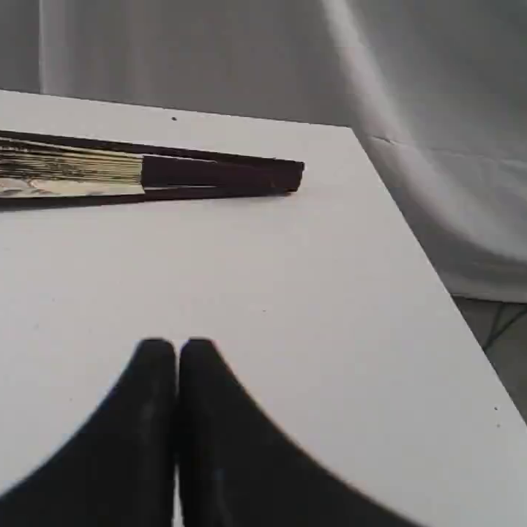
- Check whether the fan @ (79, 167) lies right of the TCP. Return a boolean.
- False
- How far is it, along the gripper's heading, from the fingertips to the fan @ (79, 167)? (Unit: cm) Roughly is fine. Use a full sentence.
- Along the tool axis, the fan @ (79, 167) sits beyond the tool tip by 41cm.
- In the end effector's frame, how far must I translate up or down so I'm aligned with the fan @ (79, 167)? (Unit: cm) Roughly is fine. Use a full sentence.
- The up/down offset of the fan @ (79, 167) from the tool axis, in the end effector's frame, is 7cm down.
